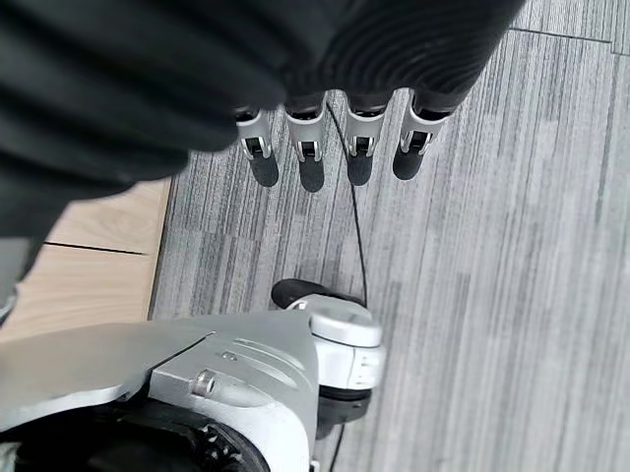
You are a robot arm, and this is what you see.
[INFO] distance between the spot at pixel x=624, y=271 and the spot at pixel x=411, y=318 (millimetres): 385
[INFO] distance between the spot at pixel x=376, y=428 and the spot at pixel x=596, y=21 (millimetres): 878
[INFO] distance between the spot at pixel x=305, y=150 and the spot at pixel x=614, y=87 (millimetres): 745
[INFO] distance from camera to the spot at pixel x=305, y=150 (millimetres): 163
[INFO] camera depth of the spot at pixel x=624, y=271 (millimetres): 554
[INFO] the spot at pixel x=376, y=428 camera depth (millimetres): 600
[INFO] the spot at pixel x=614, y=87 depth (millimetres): 560
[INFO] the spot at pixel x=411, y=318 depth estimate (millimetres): 597
